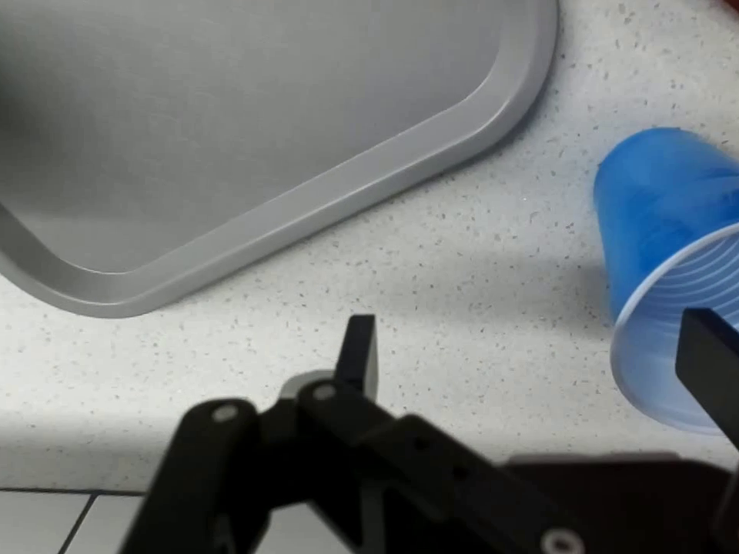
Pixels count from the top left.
Prompt: Give the depth of the tray at column 255, row 131 relative to the camera. Answer in a sentence.
Response: By my estimate, the tray at column 255, row 131 is 27.1 cm from the camera.

Prompt: which one is more distant the spot at column 459, row 129 or the spot at column 457, row 324
Answer in a sentence.
Response: Looking at the spot at column 459, row 129 and the spot at column 457, row 324, the one further back is the spot at column 457, row 324.

Prompt: Are the camera and the spot at column 124, row 522 separated by more than 26 cm? (yes/no)
Response: Yes

Prompt: Let me know whether the spot at column 77, row 505 is farther from the camera than 20 cm. (yes/no)
Response: Yes

Prompt: How far away from the viewer does the spot at column 590, row 303 sit? Answer in a sentence.
Response: The camera is separated from the spot at column 590, row 303 by 30.9 cm.

